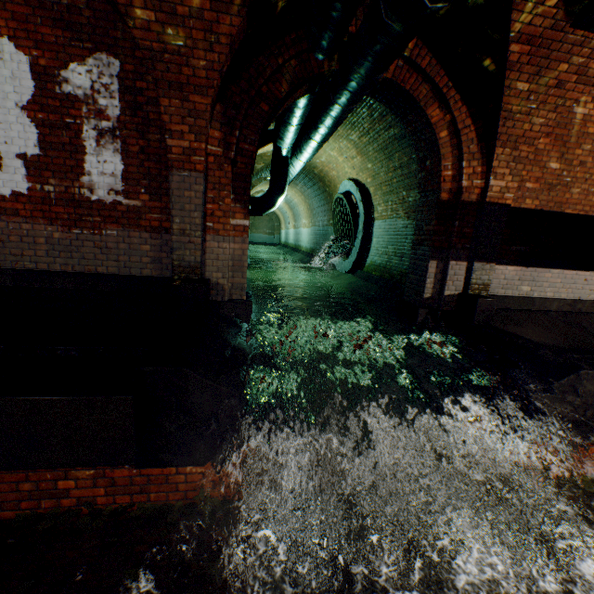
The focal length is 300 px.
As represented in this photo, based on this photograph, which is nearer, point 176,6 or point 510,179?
point 176,6

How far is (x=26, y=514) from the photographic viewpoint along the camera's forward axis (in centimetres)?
271

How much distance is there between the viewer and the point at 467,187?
4.97m

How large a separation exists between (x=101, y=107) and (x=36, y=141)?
986mm

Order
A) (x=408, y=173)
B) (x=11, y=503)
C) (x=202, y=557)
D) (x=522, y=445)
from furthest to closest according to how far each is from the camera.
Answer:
(x=408, y=173) → (x=522, y=445) → (x=202, y=557) → (x=11, y=503)

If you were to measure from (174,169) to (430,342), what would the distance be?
464cm

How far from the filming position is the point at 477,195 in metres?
5.03

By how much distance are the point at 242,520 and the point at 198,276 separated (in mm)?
3153

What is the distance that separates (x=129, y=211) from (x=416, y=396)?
187 inches

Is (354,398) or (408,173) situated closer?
(354,398)

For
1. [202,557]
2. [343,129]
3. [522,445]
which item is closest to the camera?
[202,557]

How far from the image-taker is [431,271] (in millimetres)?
5363

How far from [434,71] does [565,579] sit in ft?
24.7

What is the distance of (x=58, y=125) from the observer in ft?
13.2

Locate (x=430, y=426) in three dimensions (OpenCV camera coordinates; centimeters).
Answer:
(151, 147, 338)

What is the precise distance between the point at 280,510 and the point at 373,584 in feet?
6.56

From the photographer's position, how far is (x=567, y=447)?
348 cm

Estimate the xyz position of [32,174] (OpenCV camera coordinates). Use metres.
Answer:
(-3.64, -1.69, 4.08)

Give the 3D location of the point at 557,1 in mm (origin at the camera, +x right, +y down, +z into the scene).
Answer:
(3054, -3468, 3484)

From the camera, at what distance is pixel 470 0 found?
3.74m

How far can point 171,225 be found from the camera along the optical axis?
4316 millimetres

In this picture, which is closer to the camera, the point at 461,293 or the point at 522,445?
the point at 522,445

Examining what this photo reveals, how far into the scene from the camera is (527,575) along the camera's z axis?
3992 mm
